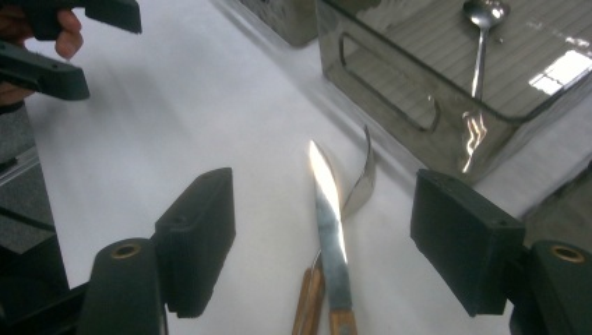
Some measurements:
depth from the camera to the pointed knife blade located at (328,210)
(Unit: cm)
19.8

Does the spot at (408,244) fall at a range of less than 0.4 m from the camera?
Yes.

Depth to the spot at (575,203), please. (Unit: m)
0.124

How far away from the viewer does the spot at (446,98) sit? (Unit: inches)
5.9

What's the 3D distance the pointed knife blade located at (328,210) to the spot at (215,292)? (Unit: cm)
8.8

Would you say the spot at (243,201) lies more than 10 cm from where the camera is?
Yes.

